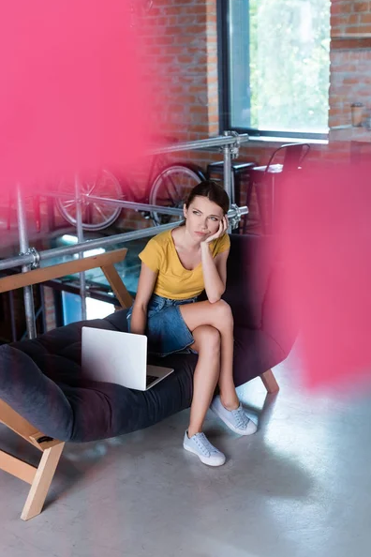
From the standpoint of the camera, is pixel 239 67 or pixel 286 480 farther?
pixel 239 67

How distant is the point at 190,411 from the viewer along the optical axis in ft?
8.55

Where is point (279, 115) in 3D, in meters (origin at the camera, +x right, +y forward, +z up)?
(0.73, 5.93, 1.26)

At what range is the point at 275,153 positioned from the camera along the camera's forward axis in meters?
5.48

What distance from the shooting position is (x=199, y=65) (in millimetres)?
6070

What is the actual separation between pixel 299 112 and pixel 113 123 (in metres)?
1.80

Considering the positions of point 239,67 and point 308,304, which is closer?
point 308,304

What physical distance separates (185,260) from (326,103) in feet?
11.1

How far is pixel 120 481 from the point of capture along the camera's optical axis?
235cm

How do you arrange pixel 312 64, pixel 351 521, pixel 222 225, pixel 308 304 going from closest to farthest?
pixel 351 521
pixel 222 225
pixel 308 304
pixel 312 64

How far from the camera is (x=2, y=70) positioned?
6756mm

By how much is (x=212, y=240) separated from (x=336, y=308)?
195cm

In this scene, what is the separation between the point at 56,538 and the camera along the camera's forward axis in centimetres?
207

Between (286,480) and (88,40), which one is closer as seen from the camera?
(286,480)

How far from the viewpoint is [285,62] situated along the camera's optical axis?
19.2ft

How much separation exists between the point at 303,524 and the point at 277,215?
3752 millimetres

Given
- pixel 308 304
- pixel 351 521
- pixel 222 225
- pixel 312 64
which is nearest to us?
pixel 351 521

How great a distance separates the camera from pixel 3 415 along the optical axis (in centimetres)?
215

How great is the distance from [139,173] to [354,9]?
2.26 metres

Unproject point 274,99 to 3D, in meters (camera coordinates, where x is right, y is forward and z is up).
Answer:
(0.69, 5.96, 1.38)

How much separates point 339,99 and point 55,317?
9.99ft

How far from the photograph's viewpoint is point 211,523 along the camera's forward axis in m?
2.12

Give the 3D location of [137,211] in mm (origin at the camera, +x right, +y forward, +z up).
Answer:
(-408, 6493, 566)
